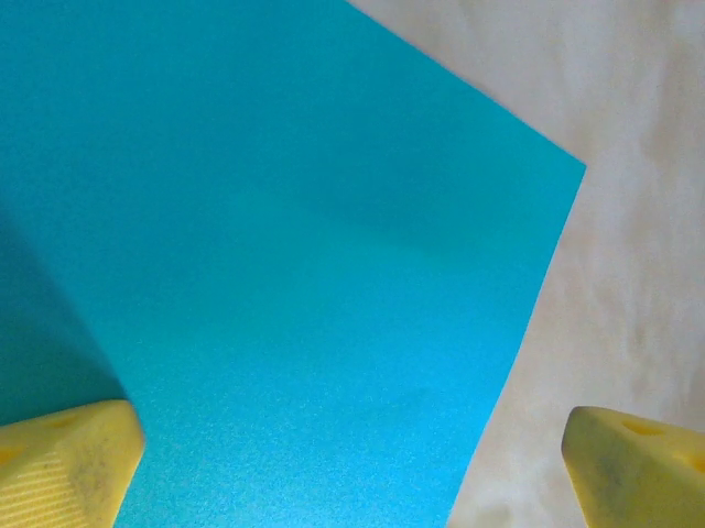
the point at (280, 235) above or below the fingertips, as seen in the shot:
above
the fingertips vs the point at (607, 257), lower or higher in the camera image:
lower
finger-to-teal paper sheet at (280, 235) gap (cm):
4.4
